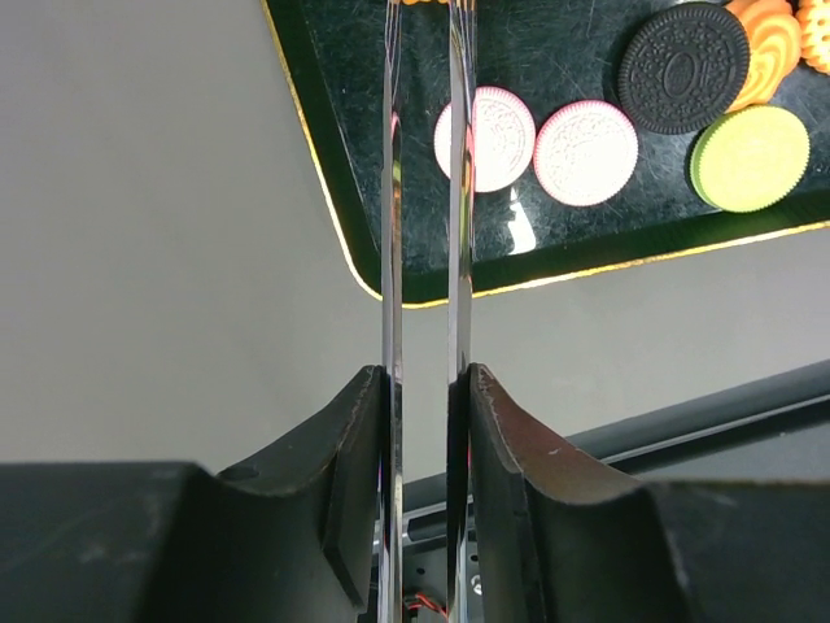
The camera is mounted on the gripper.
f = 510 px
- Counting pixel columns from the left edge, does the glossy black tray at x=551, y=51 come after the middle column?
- yes
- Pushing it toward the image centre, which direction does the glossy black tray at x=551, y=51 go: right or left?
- left
